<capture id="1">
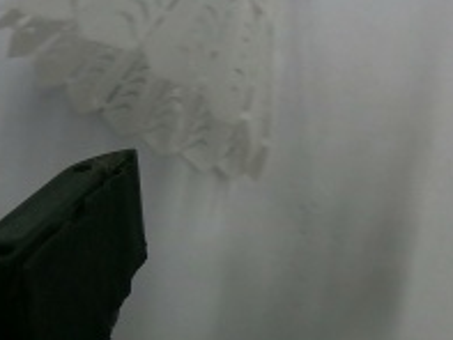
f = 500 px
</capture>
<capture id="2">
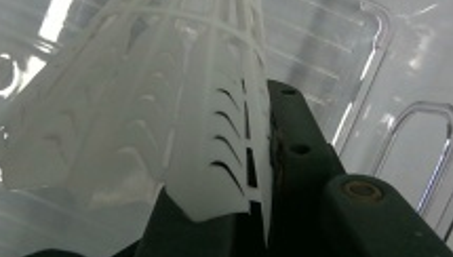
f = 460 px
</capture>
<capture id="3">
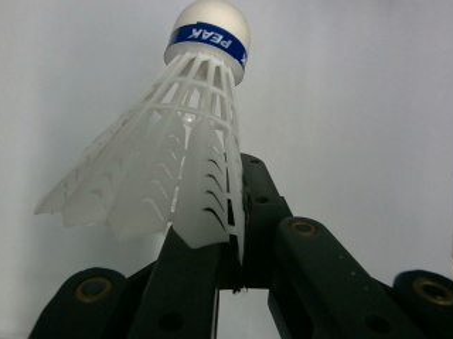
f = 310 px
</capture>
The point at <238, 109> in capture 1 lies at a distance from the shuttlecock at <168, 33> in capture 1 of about two centimetres.
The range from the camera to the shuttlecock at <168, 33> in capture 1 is nine centimetres.
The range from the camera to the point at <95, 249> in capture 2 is seventeen centimetres.
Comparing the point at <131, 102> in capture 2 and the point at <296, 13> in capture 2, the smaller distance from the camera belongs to the point at <131, 102> in capture 2.
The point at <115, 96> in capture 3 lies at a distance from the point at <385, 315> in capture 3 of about twenty-two centimetres.
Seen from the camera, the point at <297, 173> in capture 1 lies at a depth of fourteen centimetres.
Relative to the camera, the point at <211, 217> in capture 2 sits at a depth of seven centimetres.
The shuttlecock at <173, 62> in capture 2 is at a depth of eight centimetres.
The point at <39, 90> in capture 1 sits fifteen centimetres from the camera.
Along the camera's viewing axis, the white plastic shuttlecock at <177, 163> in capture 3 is eight centimetres out.
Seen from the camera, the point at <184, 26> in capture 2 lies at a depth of nine centimetres.
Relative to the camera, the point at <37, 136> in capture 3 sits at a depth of twenty-two centimetres.
